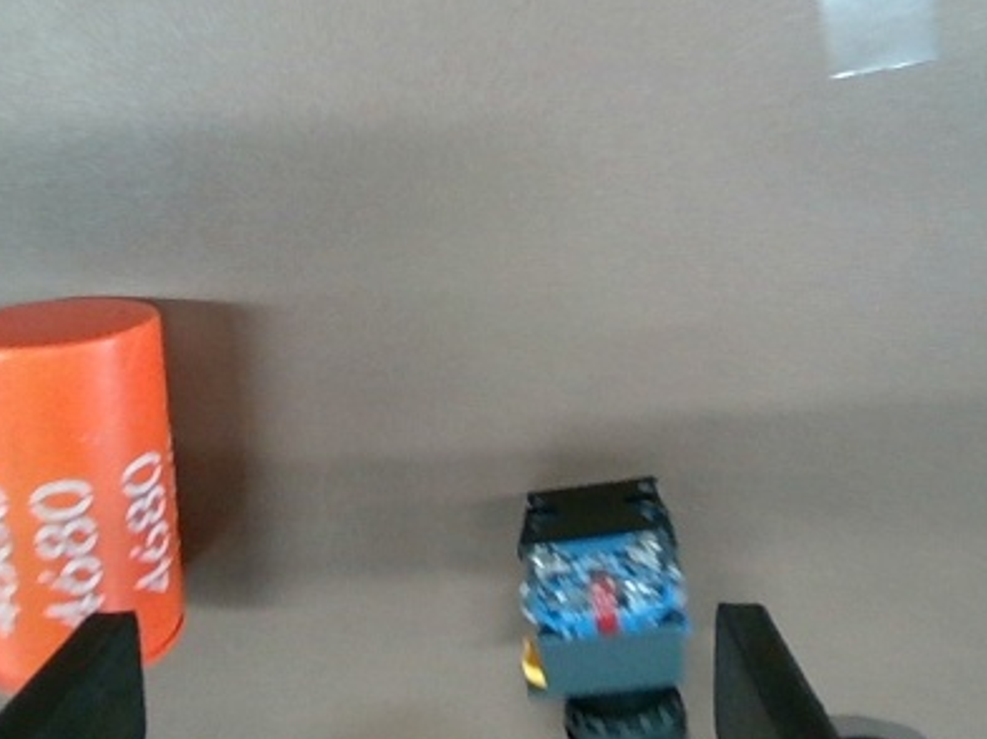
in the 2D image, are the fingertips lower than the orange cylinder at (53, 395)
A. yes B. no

A

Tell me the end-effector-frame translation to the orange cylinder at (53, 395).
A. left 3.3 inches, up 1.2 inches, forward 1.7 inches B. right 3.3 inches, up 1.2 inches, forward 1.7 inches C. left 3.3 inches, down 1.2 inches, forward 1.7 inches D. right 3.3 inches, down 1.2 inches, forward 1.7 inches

A

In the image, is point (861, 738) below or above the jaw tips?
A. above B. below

B

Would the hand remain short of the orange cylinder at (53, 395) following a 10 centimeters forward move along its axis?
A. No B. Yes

A

